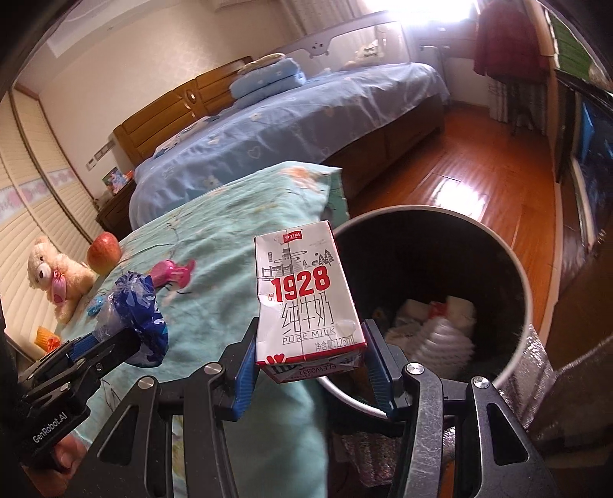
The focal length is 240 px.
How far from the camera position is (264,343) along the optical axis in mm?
96

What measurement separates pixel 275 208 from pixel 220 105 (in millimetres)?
2605

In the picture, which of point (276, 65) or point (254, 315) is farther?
point (276, 65)

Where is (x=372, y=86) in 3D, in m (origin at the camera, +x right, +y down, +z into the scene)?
(0.256, -0.741, 0.762)

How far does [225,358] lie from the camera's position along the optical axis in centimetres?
8.4

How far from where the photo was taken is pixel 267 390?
0.135m

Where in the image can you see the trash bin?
(527, 290)

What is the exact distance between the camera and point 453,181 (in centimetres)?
93.1

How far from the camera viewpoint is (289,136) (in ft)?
2.057

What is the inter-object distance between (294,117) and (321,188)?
16.92 inches

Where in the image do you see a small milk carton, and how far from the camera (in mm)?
[302,302], 107 mm

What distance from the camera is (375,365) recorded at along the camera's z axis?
0.087 m

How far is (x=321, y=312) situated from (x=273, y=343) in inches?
0.97

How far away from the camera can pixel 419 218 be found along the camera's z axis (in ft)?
0.751

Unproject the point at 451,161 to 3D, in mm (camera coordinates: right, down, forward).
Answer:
(760, -554, 1037)

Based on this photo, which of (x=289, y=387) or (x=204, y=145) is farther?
(x=204, y=145)

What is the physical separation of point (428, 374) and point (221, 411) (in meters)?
0.073

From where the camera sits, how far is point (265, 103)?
45.01 inches

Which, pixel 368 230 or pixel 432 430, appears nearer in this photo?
pixel 432 430
